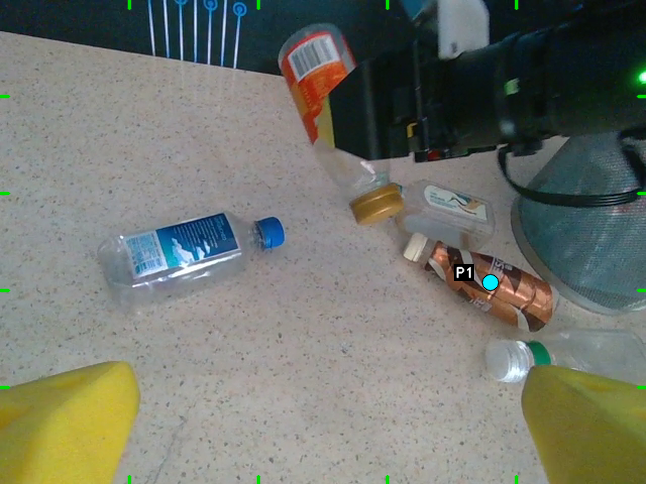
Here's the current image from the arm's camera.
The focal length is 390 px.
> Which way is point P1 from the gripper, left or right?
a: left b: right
b
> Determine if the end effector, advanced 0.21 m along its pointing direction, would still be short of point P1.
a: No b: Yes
b
